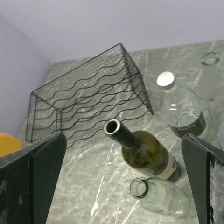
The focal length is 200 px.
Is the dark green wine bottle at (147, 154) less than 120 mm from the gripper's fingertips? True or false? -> False
